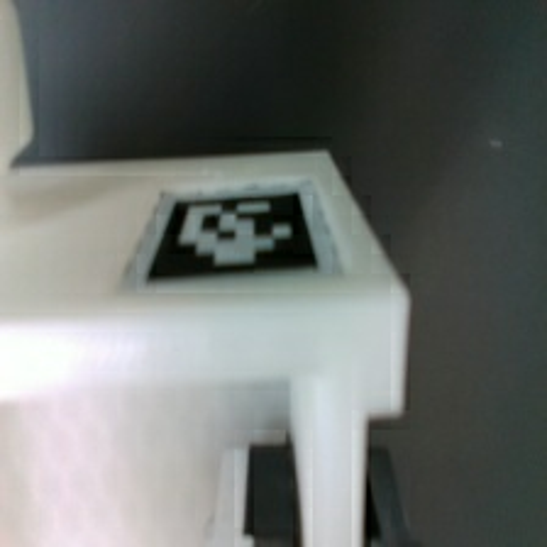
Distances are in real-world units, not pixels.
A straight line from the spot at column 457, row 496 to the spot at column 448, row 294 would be 52 mm long.
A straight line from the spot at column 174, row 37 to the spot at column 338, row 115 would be 51 mm long.
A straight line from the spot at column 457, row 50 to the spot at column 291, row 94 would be 53 mm long.
